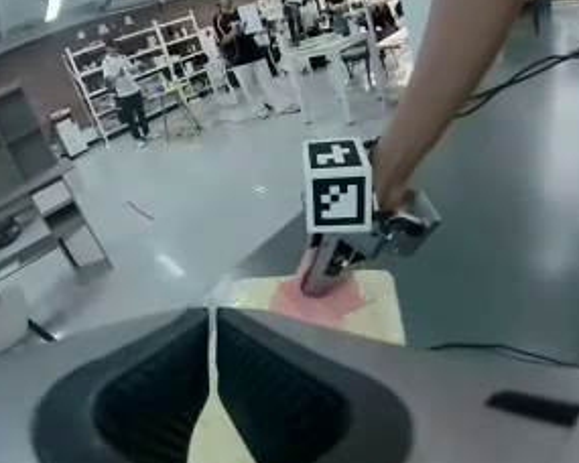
Question: Estimate, in the real 3D scene, the distance from the cloth at (x=330, y=305) to the spot at pixel (x=210, y=102). Tell me briefly.
Answer: 4.89 metres or so.

Question: Depth estimate for the cloth at (x=330, y=305), please. Answer in a sentence.
Answer: Its depth is about 0.43 metres.

Question: I need to know which is nearer the camera, the spot at pixel (x=283, y=185) or the spot at pixel (x=210, y=102). Answer in a sentence.
Answer: The spot at pixel (x=283, y=185) is in front.

Question: The spot at pixel (x=39, y=143) or the spot at pixel (x=372, y=7): which one is nearer the camera? Tell me briefly.
Answer: The spot at pixel (x=39, y=143), it seems.

